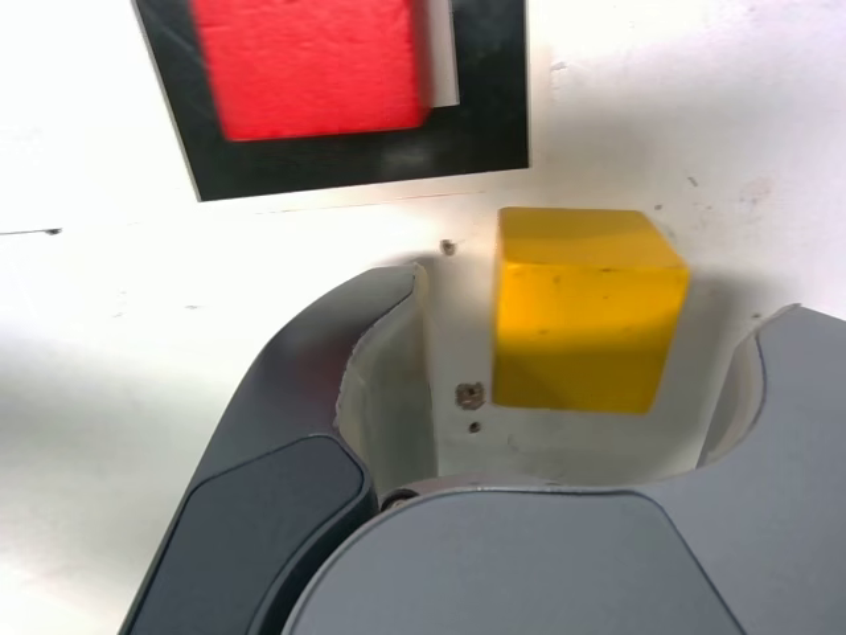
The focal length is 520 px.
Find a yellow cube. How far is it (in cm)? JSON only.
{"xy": [588, 311], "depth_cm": 11.5}
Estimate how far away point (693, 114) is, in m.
0.129
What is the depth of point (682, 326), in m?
0.159
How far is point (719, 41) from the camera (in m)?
0.121
